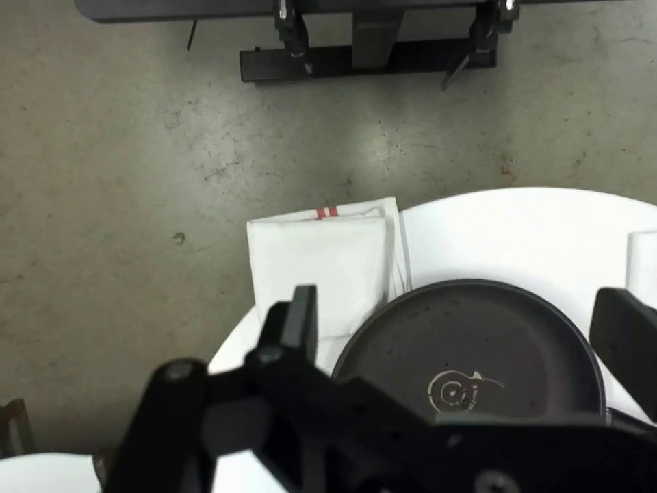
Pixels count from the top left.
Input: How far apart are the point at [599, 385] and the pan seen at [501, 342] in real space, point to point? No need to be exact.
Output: My estimate is 0.1 m.
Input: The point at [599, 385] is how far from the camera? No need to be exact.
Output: It's 0.5 m away.
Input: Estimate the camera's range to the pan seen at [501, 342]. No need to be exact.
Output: 0.6 m or so.
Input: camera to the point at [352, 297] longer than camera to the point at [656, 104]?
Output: nope
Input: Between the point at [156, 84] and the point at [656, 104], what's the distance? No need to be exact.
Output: ~1.3 m
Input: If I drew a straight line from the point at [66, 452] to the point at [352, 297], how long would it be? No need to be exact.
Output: About 1.3 m.
